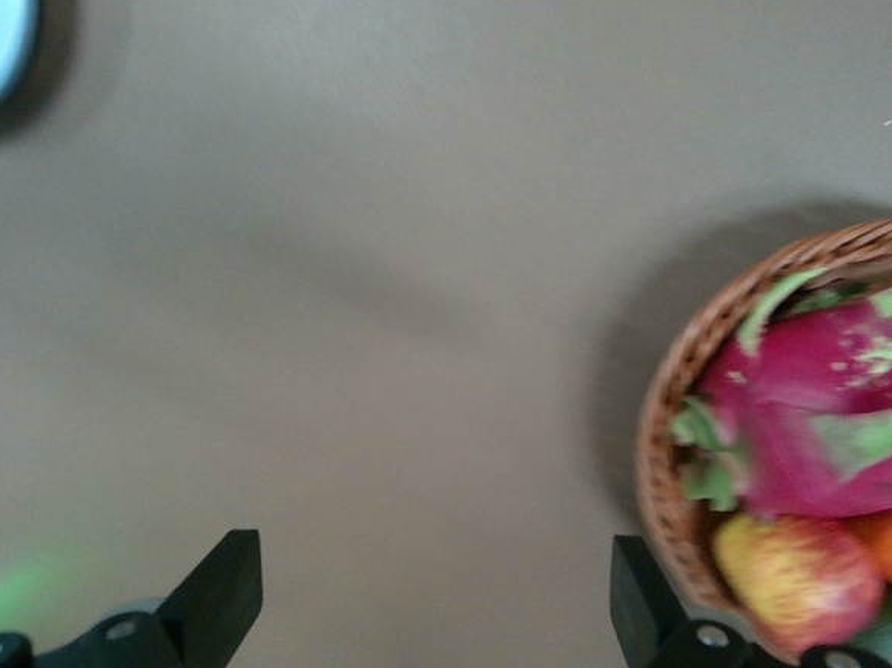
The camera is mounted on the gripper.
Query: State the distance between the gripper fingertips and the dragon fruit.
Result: ~17.4 centimetres
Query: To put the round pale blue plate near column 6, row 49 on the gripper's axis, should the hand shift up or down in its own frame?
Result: up
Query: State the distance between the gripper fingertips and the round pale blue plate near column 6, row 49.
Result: ~43.7 centimetres
